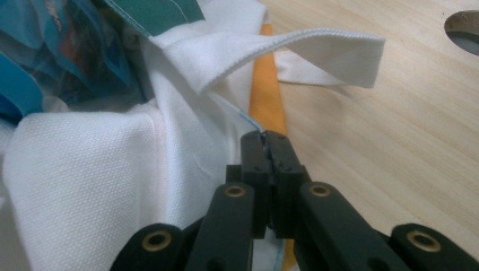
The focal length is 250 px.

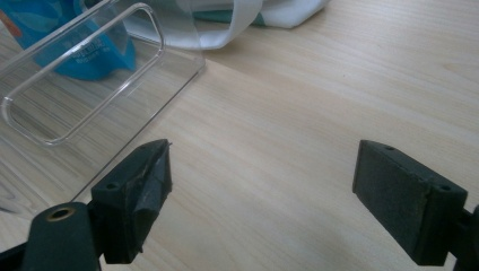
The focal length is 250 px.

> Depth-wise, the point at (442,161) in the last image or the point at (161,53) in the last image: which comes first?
Between the point at (442,161) in the last image and the point at (161,53) in the last image, the one that comes first in depth is the point at (442,161) in the last image.
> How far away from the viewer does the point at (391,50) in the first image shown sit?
The camera sees the point at (391,50) in the first image shown at a depth of 16.2 centimeters.
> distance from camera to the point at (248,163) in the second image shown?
Along the camera's viewing axis, the point at (248,163) in the second image shown is 14.6 centimeters out.
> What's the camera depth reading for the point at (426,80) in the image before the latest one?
The point at (426,80) in the image before the latest one has a depth from the camera of 14.8 centimeters.
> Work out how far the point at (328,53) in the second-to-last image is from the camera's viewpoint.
Seen from the camera, the point at (328,53) in the second-to-last image lies at a depth of 10.6 centimeters.
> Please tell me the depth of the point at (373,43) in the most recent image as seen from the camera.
The depth of the point at (373,43) in the most recent image is 19.4 centimeters.
